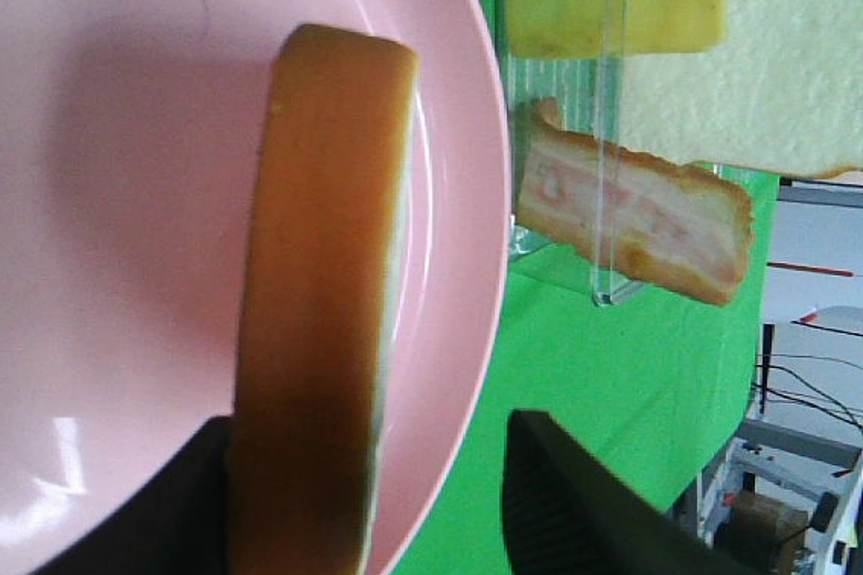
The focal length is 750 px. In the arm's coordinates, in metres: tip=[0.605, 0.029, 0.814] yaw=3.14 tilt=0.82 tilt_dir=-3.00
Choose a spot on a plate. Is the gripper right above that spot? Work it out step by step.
Plate: pixel (79, 78)
Where the gripper would land: (112, 340)
Offset right in the picture ~ -0.003 m
Offset up in the picture ~ 0.058 m
Picture right, in the arm's axes = (cos(yaw), sin(yaw)) = (cos(3.14), sin(3.14)) = (-1.000, 0.002)
Picture up, in the arm's axes = (-sin(yaw), cos(yaw)) = (-0.002, -1.000)
Move = offset right * picture right + offset up * picture up = -0.003 * (-1.000, 0.002) + 0.058 * (-0.002, -1.000) = (0.003, -0.058) m
Goal = tip + move = (0.605, 0.029) + (0.003, -0.058) = (0.608, -0.029) m
Distance to move = sqrt(0.003**2 + (-0.058)**2) = 0.058 m
Lined up (within 0.02 m)? 0.058 >= 0.02, so no
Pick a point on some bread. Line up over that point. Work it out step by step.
Bread: pixel (331, 196)
Where the gripper would land: (112, 340)
Offset right in the picture ~ -0.018 m, ignoring height (the point only appears right of the landing spot because of the viewpoint)
Offset up in the picture ~ 0.046 m
Picture right, in the arm's axes = (cos(yaw), sin(yaw)) = (cos(3.14), sin(3.14)) = (-1.000, 0.002)
Picture up, in the arm's axes = (-sin(yaw), cos(yaw)) = (-0.002, -1.000)
Move = offset right * picture right + offset up * picture up = -0.018 * (-1.000, 0.002) + 0.046 * (-0.002, -1.000) = (0.018, -0.046) m
Goal = tip + move = (0.605, 0.029) + (0.018, -0.046) = (0.623, -0.017) m
Distance to move = sqrt(0.018**2 + (-0.046)**2) = 0.049 m
Already lined up (within 0.02 m)? 0.049 >= 0.02, so no
